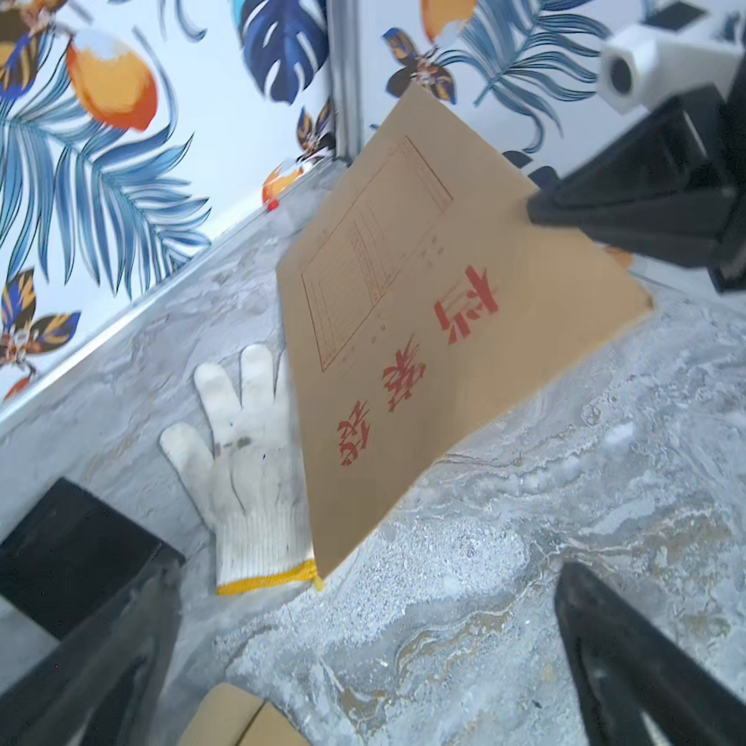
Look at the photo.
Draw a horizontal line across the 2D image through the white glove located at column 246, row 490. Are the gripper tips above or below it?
below
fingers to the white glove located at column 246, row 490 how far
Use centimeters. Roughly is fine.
26 cm
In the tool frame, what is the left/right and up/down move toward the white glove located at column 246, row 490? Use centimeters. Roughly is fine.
left by 10 cm; down by 15 cm
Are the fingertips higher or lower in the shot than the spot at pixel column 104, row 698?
higher
